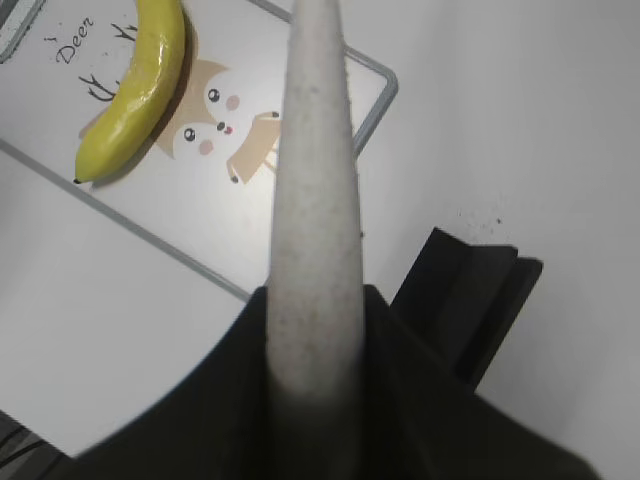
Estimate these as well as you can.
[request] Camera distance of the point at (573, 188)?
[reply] It's roughly 0.381 m from the lens.
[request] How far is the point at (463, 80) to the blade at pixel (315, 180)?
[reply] They're about 0.338 m apart.
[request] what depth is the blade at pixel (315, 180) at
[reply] I'd estimate 0.093 m.
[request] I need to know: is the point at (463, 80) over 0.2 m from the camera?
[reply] Yes
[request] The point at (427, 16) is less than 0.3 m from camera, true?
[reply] No
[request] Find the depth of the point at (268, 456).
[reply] The camera is 0.091 m from the point at (268, 456).
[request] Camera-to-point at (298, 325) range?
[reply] The depth is 0.088 m.
